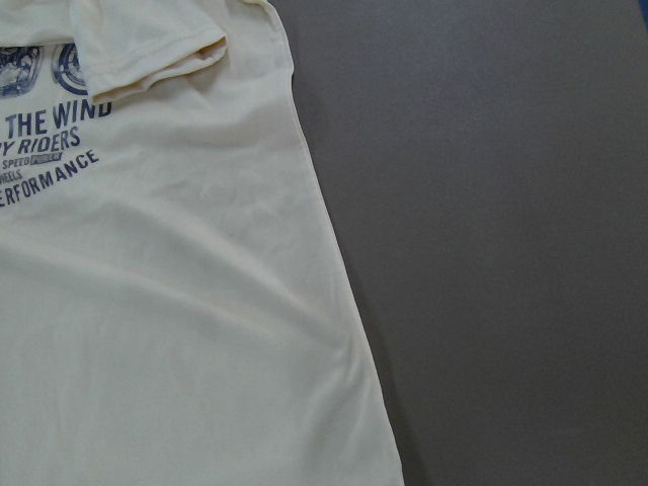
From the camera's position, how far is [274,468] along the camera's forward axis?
9.23 inches

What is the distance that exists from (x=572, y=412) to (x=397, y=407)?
0.270ft

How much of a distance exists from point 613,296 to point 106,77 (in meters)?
0.31

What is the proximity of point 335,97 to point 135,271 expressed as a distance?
152mm

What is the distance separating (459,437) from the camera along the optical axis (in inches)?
8.92

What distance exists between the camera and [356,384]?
0.24 metres

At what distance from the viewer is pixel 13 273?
273 mm

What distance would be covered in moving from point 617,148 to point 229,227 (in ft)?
0.69

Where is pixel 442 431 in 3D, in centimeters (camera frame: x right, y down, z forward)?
(5.7, 9.3, 22.8)

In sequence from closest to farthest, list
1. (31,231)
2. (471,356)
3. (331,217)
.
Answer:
(471,356) < (331,217) < (31,231)

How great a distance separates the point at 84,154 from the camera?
0.938 feet

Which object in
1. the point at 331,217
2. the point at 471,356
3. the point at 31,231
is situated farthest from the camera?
the point at 31,231

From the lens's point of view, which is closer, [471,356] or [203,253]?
[471,356]

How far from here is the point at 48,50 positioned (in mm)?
309

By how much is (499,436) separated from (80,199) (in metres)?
0.26

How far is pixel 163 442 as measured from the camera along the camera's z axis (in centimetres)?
24.5

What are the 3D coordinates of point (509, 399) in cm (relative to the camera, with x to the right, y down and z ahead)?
(8.9, 7.7, 22.7)

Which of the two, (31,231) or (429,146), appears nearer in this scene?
(429,146)

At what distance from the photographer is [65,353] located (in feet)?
0.85

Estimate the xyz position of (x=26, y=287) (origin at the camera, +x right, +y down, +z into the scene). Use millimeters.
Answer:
(-173, 26, 271)

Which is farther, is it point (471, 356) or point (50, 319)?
point (50, 319)

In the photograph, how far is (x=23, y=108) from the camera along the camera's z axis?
0.987 ft

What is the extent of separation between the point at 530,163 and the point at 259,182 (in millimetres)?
148
